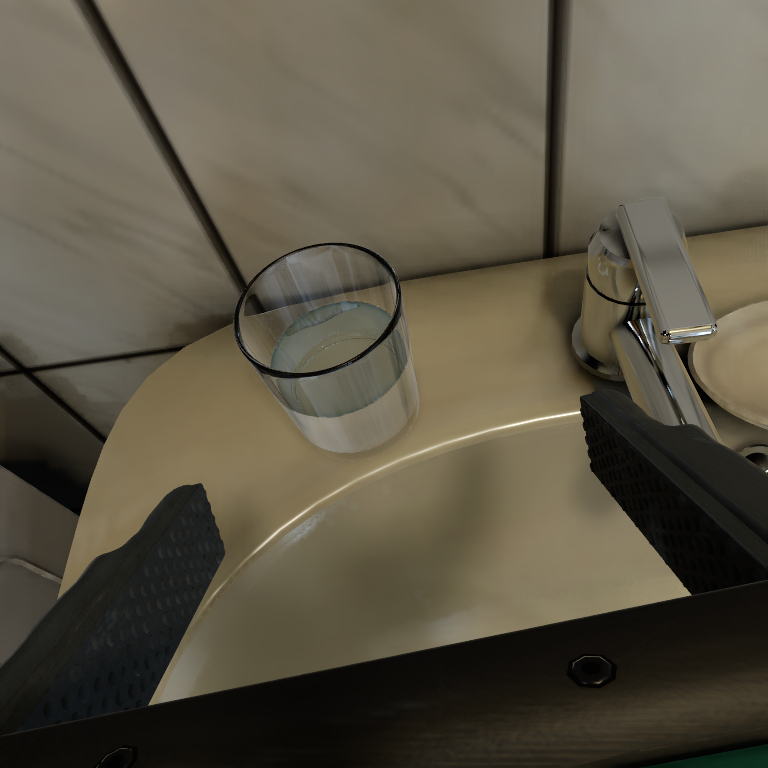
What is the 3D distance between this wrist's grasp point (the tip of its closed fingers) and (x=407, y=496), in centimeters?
17.1

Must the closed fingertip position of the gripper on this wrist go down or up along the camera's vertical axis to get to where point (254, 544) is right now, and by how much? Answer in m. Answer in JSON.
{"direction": "down", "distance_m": 0.057}

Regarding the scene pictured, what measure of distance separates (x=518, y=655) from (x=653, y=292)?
21.5 cm

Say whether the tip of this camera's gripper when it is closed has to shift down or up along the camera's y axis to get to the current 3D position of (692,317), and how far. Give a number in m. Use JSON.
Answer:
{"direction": "up", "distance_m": 0.052}

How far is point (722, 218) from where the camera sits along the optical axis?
37.9cm

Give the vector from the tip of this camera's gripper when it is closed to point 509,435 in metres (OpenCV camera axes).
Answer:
(0.064, 0.001, 0.157)

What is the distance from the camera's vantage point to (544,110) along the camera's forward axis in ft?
1.04

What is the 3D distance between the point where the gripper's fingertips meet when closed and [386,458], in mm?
160

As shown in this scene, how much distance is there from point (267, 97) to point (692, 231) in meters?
0.26

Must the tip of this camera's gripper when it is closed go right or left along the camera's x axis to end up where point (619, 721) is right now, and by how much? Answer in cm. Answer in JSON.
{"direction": "right", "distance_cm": 1.7}

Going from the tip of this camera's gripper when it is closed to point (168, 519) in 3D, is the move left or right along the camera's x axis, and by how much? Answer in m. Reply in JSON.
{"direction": "left", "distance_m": 0.059}

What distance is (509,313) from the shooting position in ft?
1.25

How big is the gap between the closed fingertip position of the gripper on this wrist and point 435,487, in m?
0.17

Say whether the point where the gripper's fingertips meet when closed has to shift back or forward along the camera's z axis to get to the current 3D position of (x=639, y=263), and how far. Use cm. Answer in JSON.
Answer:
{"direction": "forward", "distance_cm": 7.6}

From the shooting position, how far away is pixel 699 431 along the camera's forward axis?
134mm

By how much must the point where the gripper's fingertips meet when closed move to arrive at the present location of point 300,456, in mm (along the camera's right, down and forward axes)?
(-50, 14, 170)

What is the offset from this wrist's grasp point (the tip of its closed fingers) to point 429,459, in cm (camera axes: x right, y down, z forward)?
(2.1, 1.4, 15.9)

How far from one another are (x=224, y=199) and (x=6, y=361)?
0.25 m

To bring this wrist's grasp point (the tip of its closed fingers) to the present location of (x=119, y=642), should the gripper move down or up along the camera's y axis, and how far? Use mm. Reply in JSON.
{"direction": "down", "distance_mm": 24}

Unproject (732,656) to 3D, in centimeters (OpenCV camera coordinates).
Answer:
(3.3, 2.6, 6.0)
